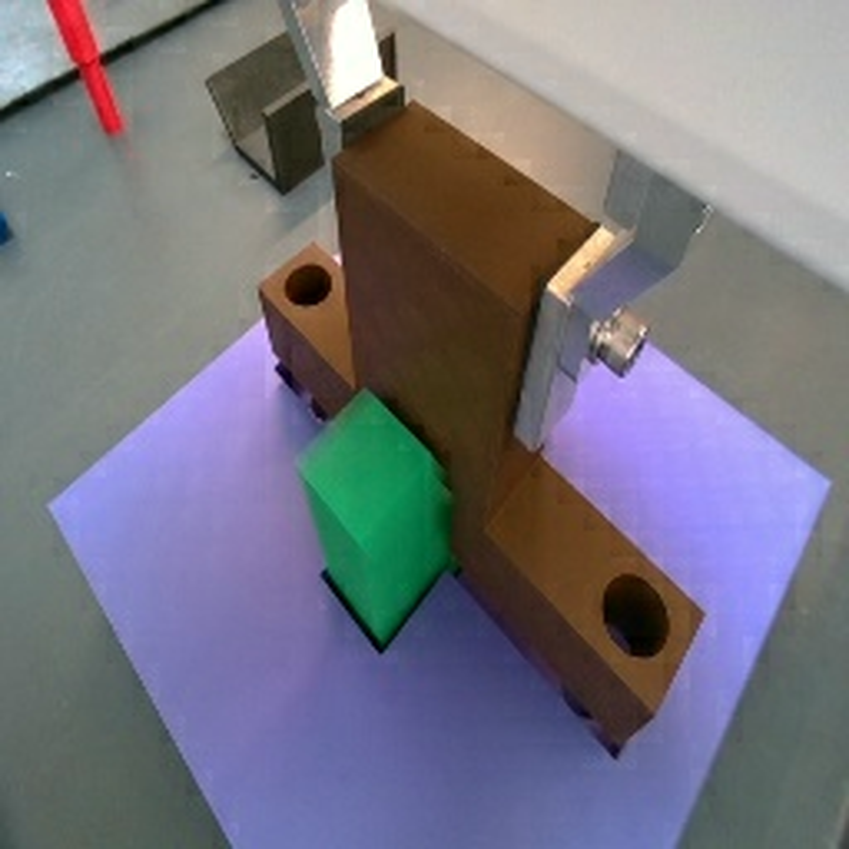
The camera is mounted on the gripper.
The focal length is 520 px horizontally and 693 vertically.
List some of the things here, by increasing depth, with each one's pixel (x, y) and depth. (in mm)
- green block: [379, 502], 149 mm
- purple square board: [194, 535], 205 mm
- gray metal bracket: [263, 101], 411 mm
- red pen: [114, 121], 417 mm

